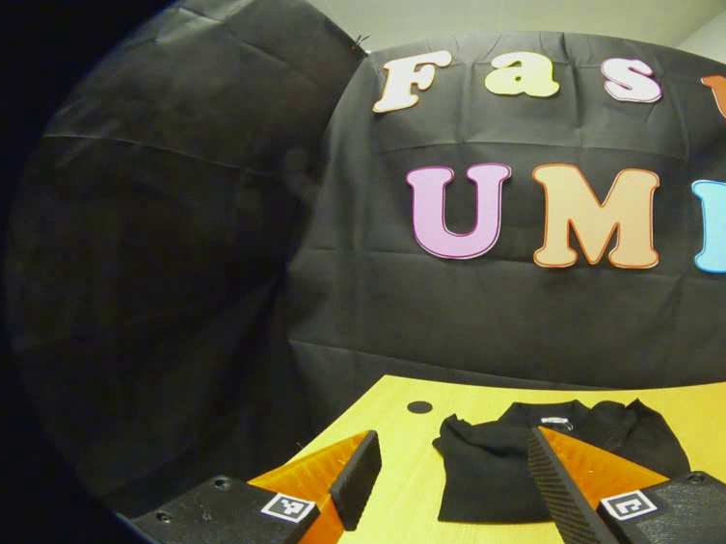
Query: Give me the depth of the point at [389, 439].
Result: 42.5 cm.
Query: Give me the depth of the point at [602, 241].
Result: 54.8 cm.
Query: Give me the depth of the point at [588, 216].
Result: 56.5 cm.
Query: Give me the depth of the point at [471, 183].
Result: 73.8 cm.
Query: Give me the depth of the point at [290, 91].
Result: 74.2 cm.
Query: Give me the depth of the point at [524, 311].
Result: 66.6 cm.
